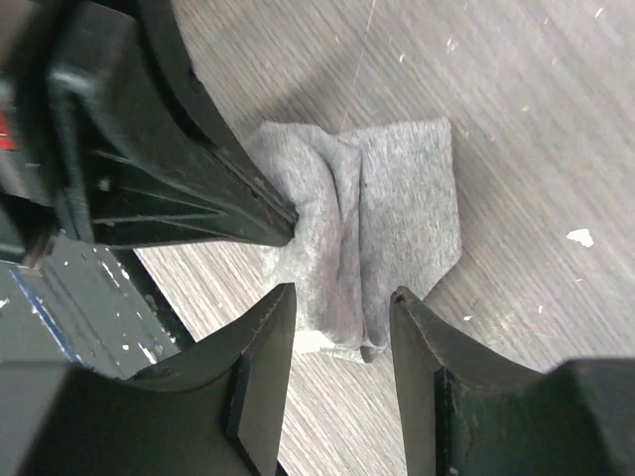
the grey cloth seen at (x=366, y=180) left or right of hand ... Right
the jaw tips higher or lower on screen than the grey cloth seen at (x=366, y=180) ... Lower
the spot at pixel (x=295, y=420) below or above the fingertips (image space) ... Below
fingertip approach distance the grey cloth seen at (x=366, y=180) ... 0.066m
